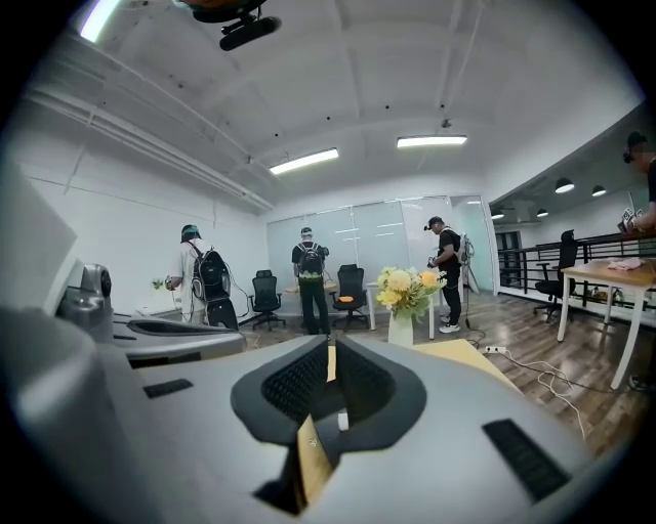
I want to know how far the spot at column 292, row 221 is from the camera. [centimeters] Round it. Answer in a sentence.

Along the camera's viewing axis, the spot at column 292, row 221 is 368 centimeters out.

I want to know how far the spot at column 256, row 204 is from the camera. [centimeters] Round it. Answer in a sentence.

Along the camera's viewing axis, the spot at column 256, row 204 is 335 centimeters out.

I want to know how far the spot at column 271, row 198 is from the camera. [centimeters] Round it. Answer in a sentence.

Along the camera's viewing axis, the spot at column 271, row 198 is 384 centimeters out.

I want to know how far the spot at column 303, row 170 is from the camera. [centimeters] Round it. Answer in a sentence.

Along the camera's viewing axis, the spot at column 303, row 170 is 351 centimeters out.

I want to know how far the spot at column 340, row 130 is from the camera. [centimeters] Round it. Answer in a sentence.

Along the camera's viewing axis, the spot at column 340, row 130 is 231 centimeters out.

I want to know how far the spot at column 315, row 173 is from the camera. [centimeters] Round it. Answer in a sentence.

Along the camera's viewing axis, the spot at column 315, row 173 is 359 centimeters out.

